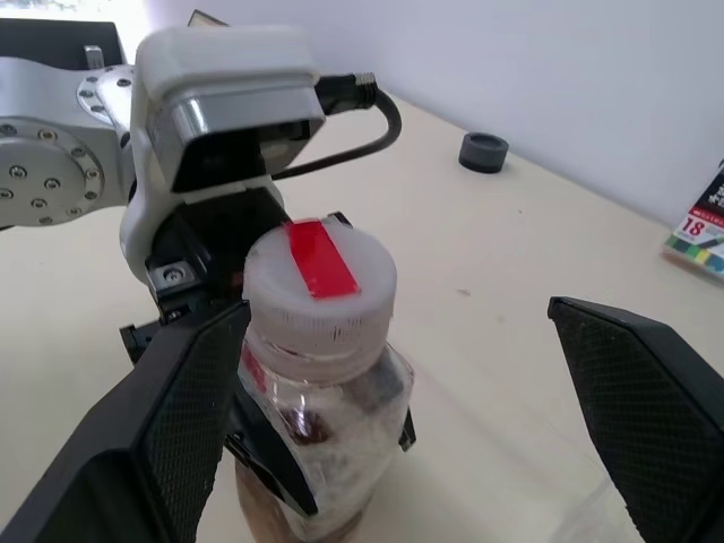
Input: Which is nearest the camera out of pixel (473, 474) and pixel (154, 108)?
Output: Pixel (154, 108).
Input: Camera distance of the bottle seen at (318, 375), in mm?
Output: 116 millimetres.
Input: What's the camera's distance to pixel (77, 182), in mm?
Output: 203 millimetres.
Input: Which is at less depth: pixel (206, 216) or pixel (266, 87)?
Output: Pixel (266, 87).
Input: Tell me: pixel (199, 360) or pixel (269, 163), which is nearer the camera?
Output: Pixel (199, 360).
